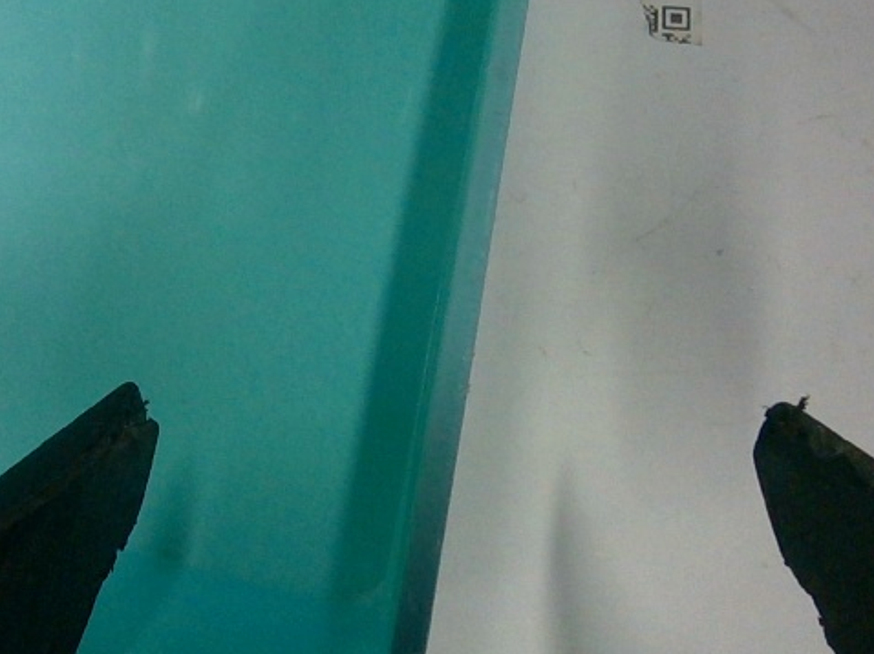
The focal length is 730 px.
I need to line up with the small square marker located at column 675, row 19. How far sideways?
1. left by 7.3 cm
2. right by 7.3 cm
2.
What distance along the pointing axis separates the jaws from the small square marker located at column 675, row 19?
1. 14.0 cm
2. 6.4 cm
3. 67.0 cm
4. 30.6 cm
1.
